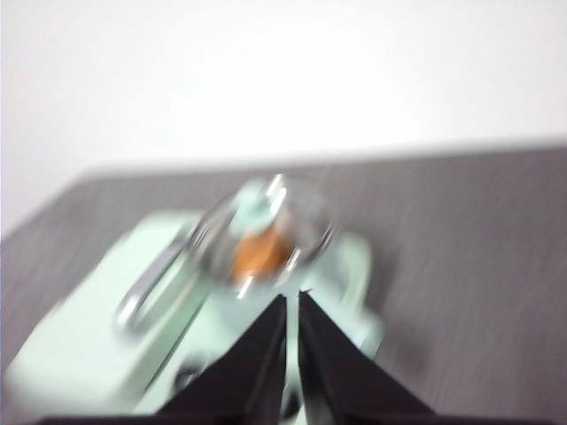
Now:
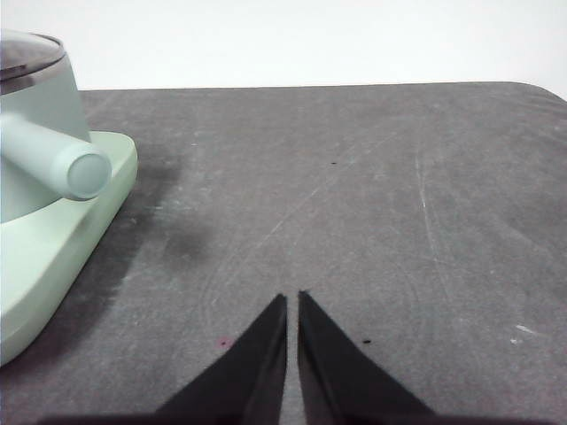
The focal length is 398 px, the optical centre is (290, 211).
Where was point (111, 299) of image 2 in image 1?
hidden
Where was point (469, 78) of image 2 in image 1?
out of view
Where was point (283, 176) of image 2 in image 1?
[494, 277]
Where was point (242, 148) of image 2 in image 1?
[449, 236]
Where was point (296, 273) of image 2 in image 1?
[514, 398]
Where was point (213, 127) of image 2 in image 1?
[419, 208]
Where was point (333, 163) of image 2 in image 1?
[546, 263]
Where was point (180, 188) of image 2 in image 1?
[399, 283]
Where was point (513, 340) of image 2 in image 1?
out of view
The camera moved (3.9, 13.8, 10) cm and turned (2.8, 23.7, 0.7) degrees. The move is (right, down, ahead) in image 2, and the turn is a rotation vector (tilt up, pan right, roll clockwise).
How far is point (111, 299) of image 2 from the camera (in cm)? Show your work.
Match in image 1: hidden, so can't triangulate
Depth ~ 28.0 cm
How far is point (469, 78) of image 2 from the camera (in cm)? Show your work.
Match in image 1: out of view, so can't triangulate
Depth ~ 67.9 cm
